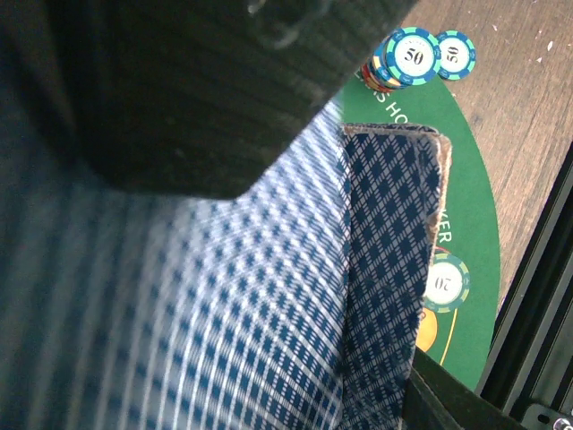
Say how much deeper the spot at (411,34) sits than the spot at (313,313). 17.2 centimeters.
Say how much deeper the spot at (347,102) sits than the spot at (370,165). 20.9 centimeters.
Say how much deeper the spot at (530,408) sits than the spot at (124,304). 24.1 centimeters.
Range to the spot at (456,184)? 28.4 centimeters.
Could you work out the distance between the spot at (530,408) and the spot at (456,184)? 19.3 centimeters.
